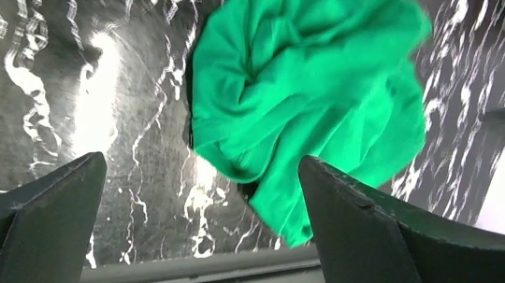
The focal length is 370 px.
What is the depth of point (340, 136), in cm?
40.6
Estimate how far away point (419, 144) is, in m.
0.499
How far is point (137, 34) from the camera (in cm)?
30.9
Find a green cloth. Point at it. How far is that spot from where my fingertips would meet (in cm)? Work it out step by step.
Where the fingertips would meet: pixel (202, 162), depth ≈ 14.9 cm
Green cloth: pixel (304, 72), depth ≈ 34.4 cm
Forward = object depth - fingertip depth = 34.4 - 14.9 = 19.5 cm
Right of the fingertips ≈ 9.4 cm
Down from the fingertips ≈ -6.0 cm
Straight-line distance = √(forward² + right² + down²) = √(19.5² + 9.4² + (-6.0)²) = 22.5 cm
